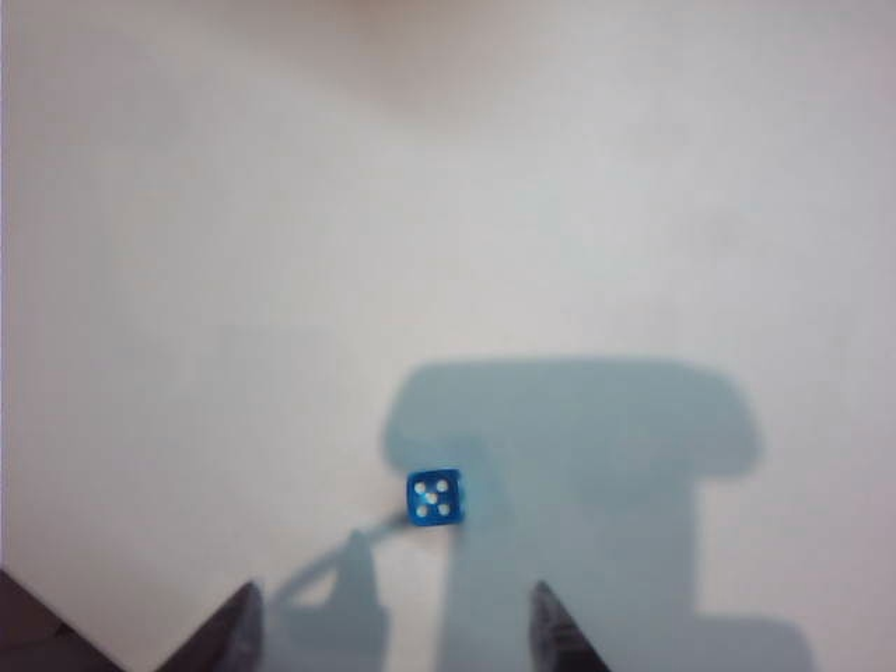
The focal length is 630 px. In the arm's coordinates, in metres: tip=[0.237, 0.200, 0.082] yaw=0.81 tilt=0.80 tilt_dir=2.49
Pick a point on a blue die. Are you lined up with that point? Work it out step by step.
Blue die: at (436, 496)
Where the gripper would land, going straight down: (442, 552)
Offset right in the picture ~ 0.000 m
Offset up in the picture ~ 0.012 m
Picture right, in the arm's axes = (cos(yaw), sin(yaw)) = (cos(0.81), sin(0.81)) = (0.689, 0.724)
Picture up, in the arm's axes = (-sin(yaw), cos(yaw)) = (-0.724, 0.689)
Move = offset right * picture right + offset up * picture up = 0.000 * (0.689, 0.724) + 0.012 * (-0.724, 0.689) = (-0.009, 0.008) m
New position = tip + move = (0.237, 0.200) + (-0.009, 0.008) = (0.228, 0.208) m
Length of the move = sqrt((-0.009)**2 + 0.008**2) = 0.012 m
Lined up (within 0.02 m)? 0.012 < 0.02, so yes
